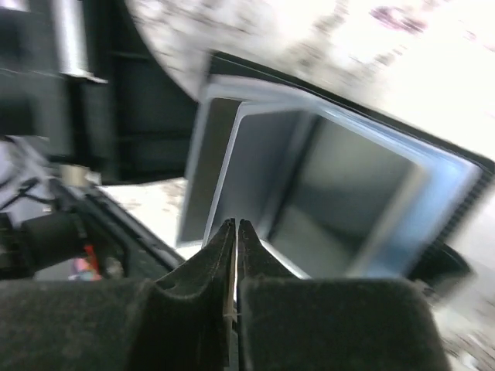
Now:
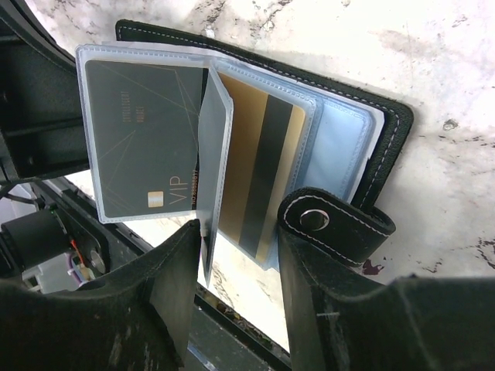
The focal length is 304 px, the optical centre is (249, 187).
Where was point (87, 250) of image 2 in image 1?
[103, 256]
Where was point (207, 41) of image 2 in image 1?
[301, 83]
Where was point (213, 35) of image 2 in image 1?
[306, 77]
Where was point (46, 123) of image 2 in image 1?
[145, 134]
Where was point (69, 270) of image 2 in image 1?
[73, 276]
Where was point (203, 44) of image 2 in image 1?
[295, 83]
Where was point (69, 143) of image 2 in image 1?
[159, 155]
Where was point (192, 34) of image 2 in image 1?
[285, 74]
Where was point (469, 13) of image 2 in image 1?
out of view
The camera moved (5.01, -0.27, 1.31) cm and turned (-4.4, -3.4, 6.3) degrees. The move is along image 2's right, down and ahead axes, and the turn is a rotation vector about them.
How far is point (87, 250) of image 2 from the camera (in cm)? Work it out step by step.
Match in image 1: (103, 256)
Lens distortion: small
Without the rotation = (103, 256) rotated by (4.4, 3.4, -6.3) degrees = (133, 244)
Disparity in x = 133 - 87 = 46 px
Pixels from centre = 133 - 249 = -116 px
Depth = (focal length * move right - pixels from centre * move ahead) / disparity = (304 * 5.01 - (-116) * 1.31) / 46 = (1523.04 - (-151.96)) / 46 = 1675 / 46 = 36.4 cm
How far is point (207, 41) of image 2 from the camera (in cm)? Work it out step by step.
Match in image 1: (301, 83)
Lens distortion: small
Without the rotation = (301, 83) rotated by (4.4, 3.4, -6.3) degrees = (308, 48)
Disparity in x = 308 - 207 = 101 px
Pixels from centre = 308 - 249 = 59 px
Depth = (focal length * move right - pixels from centre * move ahead) / disparity = (304 * 5.01 - 59 * 1.31) / 101 = (1523.04 - 77.29) / 101 = 1445.75 / 101 = 14.3 cm
